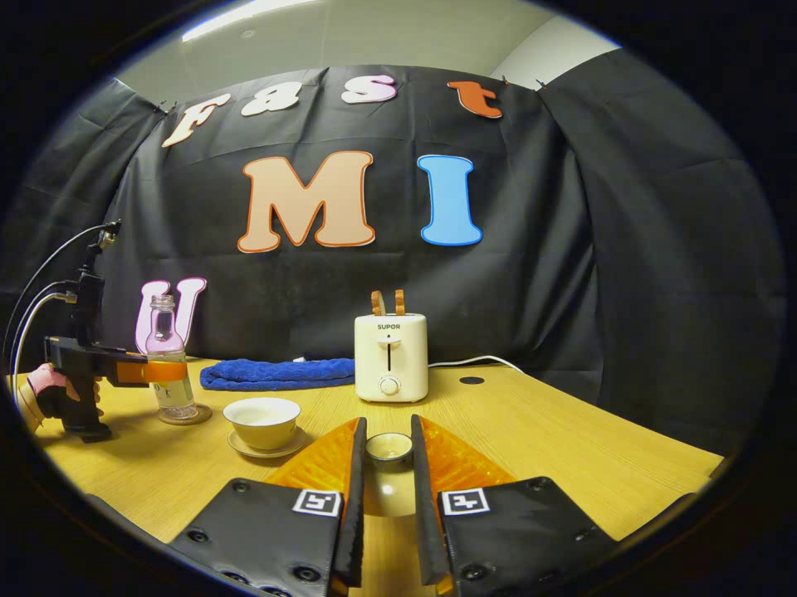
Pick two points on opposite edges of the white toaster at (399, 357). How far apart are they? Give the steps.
Real span ~ 12.7 cm
Edge pixels: (354, 357), (427, 357)
Span in pixels = 427 - 354 = 73 px
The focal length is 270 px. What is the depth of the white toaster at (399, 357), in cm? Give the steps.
Depth = focal length * real span / span in pixels = 270 * 12.7 / 73 = 47.0 cm
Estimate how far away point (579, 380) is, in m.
0.600
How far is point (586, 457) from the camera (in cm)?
17.9
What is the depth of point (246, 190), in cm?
66.4
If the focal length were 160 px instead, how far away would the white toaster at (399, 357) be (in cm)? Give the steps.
Depth = focal length * real span / span in pixels = 160 * 12.7 / 73 = 27.8 cm
